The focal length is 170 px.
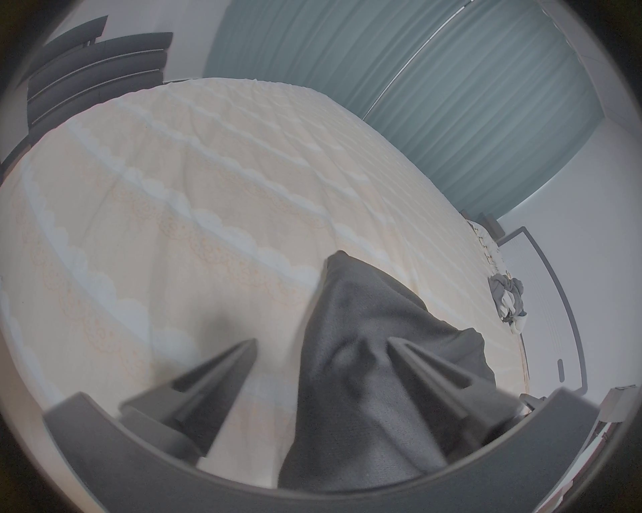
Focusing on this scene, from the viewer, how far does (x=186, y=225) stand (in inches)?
3.71

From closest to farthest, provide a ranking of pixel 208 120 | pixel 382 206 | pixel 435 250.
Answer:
pixel 208 120, pixel 382 206, pixel 435 250

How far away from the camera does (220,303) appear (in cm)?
8.6

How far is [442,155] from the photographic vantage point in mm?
1157

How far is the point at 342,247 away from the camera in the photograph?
16.4 centimetres

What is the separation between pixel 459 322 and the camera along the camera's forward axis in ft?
0.781

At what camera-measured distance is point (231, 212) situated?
0.385 ft

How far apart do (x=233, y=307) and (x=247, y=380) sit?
4.0 centimetres

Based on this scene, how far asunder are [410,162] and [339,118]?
2.225ft

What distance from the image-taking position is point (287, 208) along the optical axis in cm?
14.9

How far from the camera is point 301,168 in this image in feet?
0.643

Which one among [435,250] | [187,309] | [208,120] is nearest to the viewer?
[187,309]

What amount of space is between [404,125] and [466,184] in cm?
80.1

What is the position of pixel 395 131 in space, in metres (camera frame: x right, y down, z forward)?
(0.608, -1.014, 1.149)

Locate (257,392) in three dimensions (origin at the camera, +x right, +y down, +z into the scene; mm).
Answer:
(-33, 71, 73)

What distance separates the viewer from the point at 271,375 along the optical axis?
8.1 centimetres

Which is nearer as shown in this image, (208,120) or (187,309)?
(187,309)

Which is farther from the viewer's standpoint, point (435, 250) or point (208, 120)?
point (435, 250)

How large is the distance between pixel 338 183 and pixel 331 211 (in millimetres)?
68

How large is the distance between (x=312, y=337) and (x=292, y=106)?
0.476m

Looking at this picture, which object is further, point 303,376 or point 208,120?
point 208,120

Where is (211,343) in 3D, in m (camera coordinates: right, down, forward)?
(-0.056, 0.044, 0.074)

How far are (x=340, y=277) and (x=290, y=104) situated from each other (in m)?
0.453
